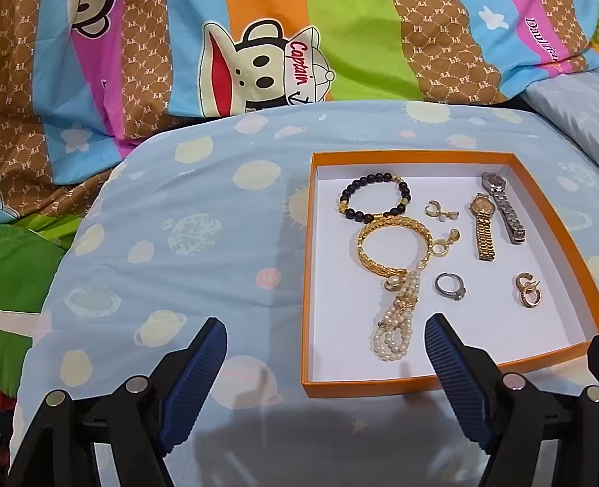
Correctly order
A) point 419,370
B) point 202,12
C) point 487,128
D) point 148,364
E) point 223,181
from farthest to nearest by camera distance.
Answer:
point 202,12
point 487,128
point 223,181
point 148,364
point 419,370

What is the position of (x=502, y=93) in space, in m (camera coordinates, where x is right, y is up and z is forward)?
(0.324, 0.242, 0.391)

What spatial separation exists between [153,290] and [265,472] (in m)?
0.163

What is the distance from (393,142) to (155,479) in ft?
1.159

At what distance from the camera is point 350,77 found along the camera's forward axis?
446 mm

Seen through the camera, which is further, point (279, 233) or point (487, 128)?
point (487, 128)

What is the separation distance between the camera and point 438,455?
0.443 ft

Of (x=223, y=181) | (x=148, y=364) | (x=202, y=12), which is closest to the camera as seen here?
(x=148, y=364)

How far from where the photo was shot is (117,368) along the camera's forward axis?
19.4 centimetres

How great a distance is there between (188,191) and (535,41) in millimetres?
686

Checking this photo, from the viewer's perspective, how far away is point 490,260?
0.213m

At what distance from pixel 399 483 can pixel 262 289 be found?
159 millimetres

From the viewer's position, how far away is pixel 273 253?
24.9cm

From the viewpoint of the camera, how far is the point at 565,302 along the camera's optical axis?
17.5 cm

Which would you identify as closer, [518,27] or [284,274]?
[284,274]

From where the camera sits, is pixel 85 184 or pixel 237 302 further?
pixel 85 184

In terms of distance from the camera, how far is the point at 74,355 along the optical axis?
20.1 centimetres

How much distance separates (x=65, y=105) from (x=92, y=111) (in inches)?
2.40

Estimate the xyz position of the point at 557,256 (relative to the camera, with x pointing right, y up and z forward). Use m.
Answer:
(0.212, -0.013, 0.197)

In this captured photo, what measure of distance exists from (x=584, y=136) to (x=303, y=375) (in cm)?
45.9

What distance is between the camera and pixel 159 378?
0.251 ft

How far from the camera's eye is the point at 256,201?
292 millimetres

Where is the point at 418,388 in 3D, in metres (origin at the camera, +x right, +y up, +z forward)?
(0.065, -0.082, 0.156)
